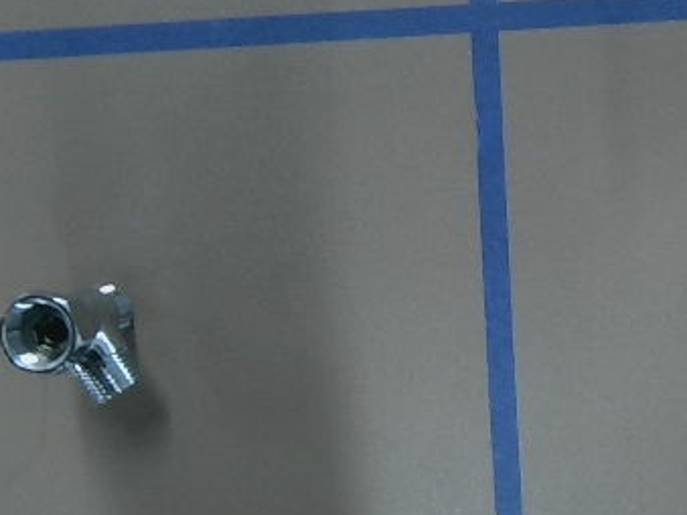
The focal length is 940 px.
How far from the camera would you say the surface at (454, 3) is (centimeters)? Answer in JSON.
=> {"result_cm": 33.5}
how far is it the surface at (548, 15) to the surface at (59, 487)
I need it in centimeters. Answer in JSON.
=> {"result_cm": 25.2}
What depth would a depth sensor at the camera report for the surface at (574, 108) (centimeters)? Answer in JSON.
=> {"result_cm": 33.2}
